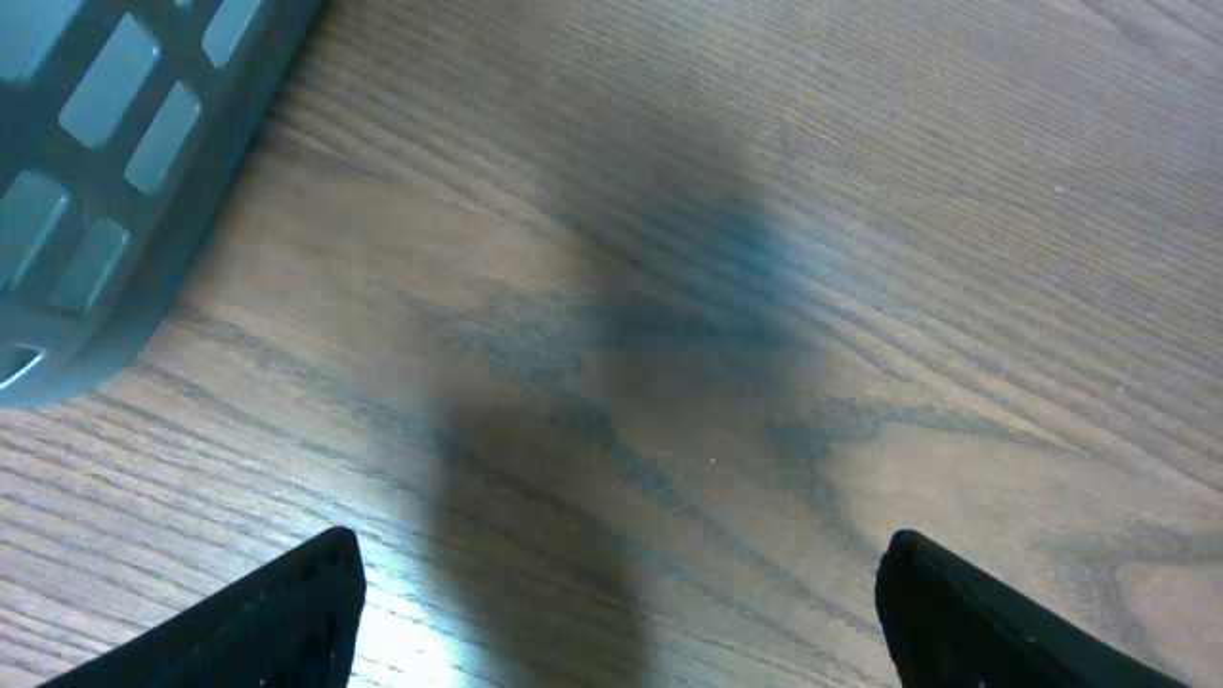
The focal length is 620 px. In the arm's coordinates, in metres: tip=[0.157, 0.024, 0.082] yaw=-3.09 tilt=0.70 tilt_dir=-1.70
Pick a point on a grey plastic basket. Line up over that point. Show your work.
Grey plastic basket: pixel (138, 77)
Going straight down, the gripper lands at: (565, 529)
Error right in the image: about -0.099 m
Error up in the image: about 0.096 m
Image right, in the arm's axes = (cos(yaw), sin(yaw)) = (cos(-3.09), sin(-3.09)) = (-0.999, -0.052)
Image up, in the arm's axes = (-sin(yaw), cos(yaw)) = (0.052, -0.999)
Move = error right * image right + error up * image up = -0.099 * (-0.999, -0.052) + 0.096 * (0.052, -0.999) = (0.104, -0.091) m
Target = tip + move = (0.157, 0.024) + (0.104, -0.091) = (0.261, -0.067) m
Length of the move = sqrt(0.104^2 + (-0.091)^2) = 0.138 m
Lined up before moving (within 0.02 m)? 0.138 >= 0.02, so no
